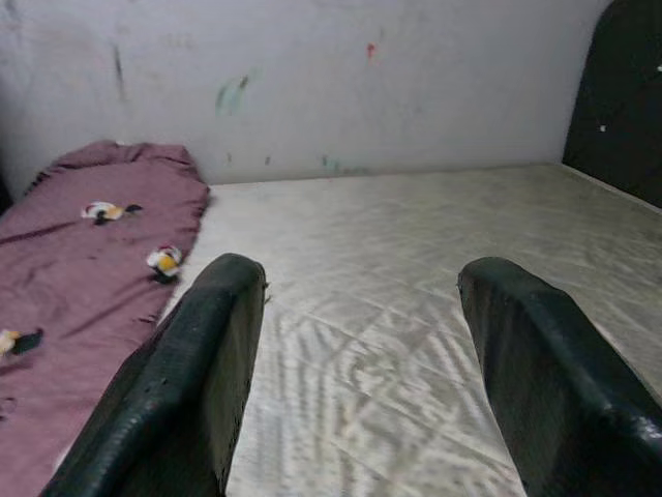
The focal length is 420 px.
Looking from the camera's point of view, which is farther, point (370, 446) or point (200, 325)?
point (370, 446)

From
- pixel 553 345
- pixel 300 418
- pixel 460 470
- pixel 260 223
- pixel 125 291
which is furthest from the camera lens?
pixel 260 223

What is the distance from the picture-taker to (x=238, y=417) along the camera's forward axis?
8.3 cm

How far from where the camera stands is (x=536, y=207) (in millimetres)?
1124

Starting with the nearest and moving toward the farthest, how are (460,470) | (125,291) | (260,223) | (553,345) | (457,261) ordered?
(553,345)
(460,470)
(125,291)
(457,261)
(260,223)

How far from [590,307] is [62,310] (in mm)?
924

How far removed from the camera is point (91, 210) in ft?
3.364

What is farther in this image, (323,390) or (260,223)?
(260,223)

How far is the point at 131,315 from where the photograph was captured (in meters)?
0.717

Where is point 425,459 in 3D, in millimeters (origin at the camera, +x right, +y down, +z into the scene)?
(110, 254, 498)

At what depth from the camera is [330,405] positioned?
57.0 centimetres

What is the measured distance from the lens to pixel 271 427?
0.543m

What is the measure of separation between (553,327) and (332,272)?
2.586ft

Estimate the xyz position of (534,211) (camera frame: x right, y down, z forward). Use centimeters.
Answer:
(52.5, -8.4, 109.7)

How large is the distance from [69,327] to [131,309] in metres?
0.095

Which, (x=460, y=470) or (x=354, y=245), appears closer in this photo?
(x=460, y=470)

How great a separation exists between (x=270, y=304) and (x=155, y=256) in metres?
0.272

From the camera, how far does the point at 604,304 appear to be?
75.2cm

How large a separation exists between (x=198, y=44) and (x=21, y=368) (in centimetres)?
91.6

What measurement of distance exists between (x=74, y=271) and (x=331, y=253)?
513mm

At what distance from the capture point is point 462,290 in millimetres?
107

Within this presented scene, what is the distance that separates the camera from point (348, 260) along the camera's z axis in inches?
35.31

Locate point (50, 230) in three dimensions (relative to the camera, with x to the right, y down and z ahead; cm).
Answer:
(-64.7, -3.1, 96.6)
